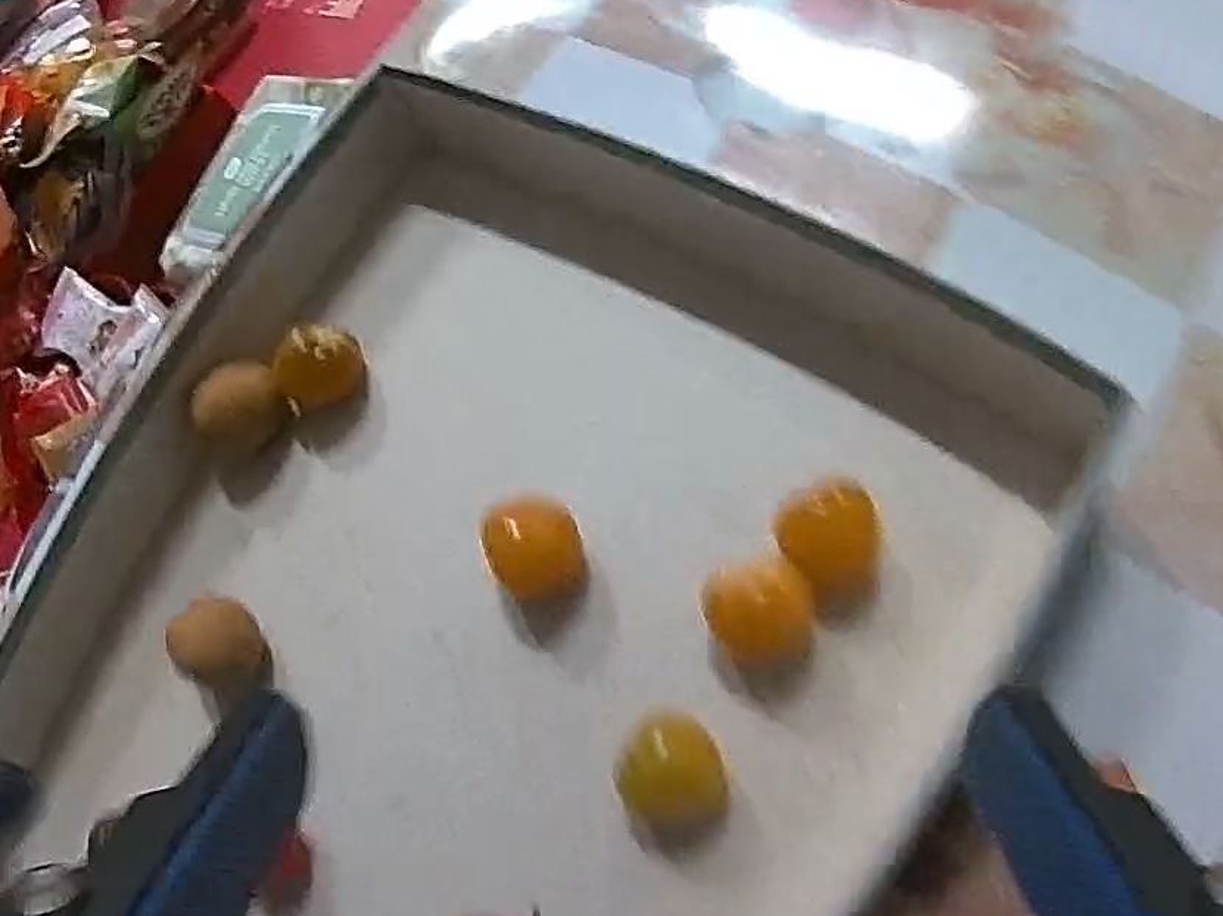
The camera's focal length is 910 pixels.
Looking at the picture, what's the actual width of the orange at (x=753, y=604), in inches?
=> 0.9
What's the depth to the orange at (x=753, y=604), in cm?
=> 17.8
